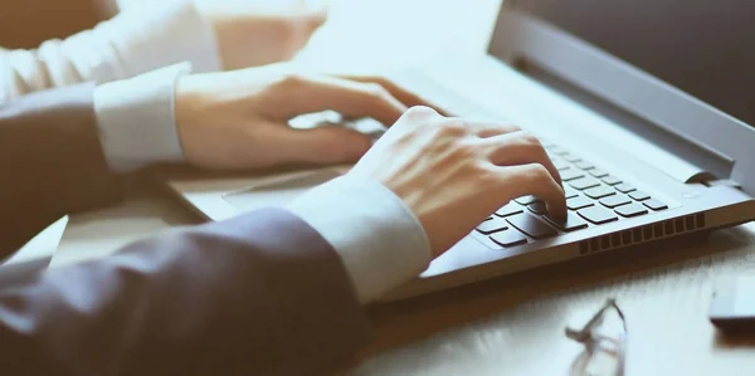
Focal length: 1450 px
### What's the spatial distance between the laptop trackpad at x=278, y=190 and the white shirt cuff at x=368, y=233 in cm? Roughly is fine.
15

